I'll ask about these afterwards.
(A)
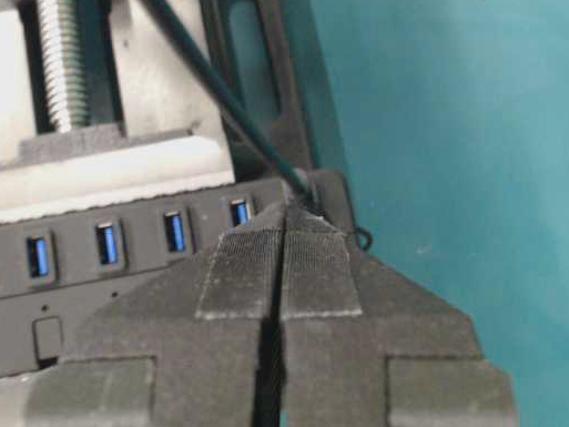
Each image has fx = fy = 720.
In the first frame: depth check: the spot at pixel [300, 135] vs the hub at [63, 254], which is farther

The spot at pixel [300, 135].

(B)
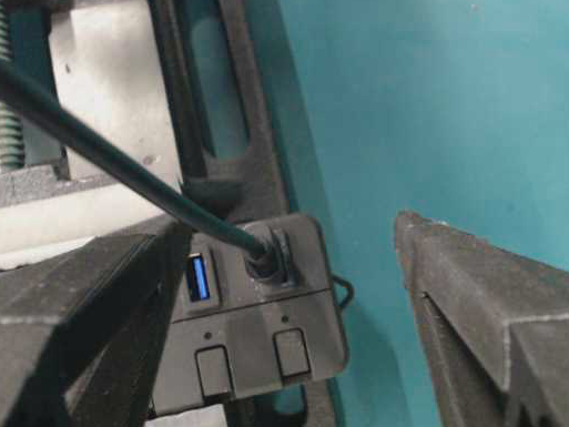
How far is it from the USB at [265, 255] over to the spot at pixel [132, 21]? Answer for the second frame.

~11.3 cm.

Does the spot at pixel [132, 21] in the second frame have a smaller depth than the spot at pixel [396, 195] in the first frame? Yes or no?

Yes.

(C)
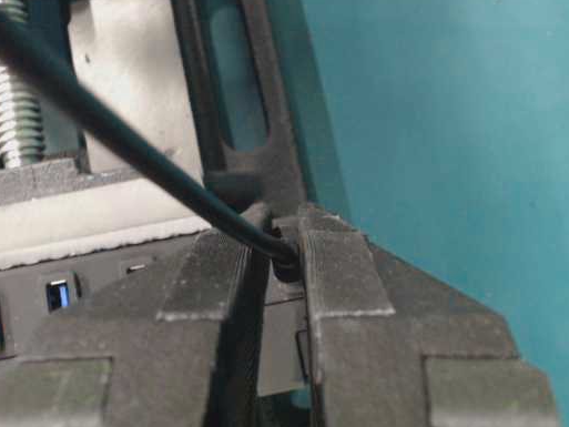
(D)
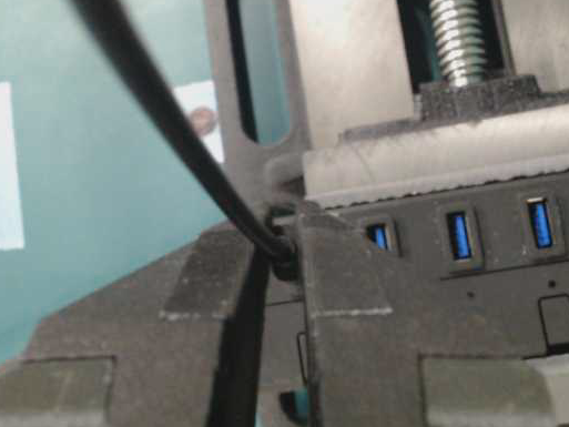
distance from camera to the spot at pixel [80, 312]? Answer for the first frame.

~21.5 cm.

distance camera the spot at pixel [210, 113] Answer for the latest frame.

~25.7 cm.

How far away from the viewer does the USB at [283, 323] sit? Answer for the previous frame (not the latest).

~19.2 cm.

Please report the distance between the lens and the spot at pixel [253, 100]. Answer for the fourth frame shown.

~25.6 cm.

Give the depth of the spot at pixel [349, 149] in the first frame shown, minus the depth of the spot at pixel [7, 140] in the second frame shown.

7.5 cm.

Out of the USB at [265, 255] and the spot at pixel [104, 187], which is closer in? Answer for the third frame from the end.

The USB at [265, 255].

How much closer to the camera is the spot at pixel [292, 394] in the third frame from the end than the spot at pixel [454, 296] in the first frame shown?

3.9 cm.

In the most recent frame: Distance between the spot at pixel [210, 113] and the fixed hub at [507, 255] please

~12.1 cm.

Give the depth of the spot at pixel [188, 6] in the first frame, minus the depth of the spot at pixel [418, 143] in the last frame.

7.7 cm.

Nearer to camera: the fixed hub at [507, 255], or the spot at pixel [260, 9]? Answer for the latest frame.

The fixed hub at [507, 255].

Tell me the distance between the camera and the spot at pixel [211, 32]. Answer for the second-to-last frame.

~26.0 cm.

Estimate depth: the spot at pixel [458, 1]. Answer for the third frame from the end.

~26.8 cm.

